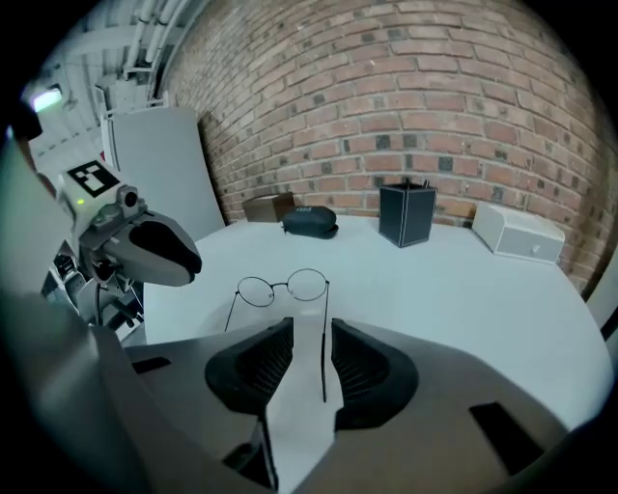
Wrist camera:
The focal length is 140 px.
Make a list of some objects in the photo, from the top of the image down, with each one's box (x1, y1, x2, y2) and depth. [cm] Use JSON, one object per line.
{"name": "black pen holder", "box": [379, 181, 436, 248], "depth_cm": 23.6}
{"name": "brown wooden box", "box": [242, 192, 295, 223], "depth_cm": 53.6}
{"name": "round eyeglasses", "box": [238, 268, 327, 308], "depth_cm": 23.5}

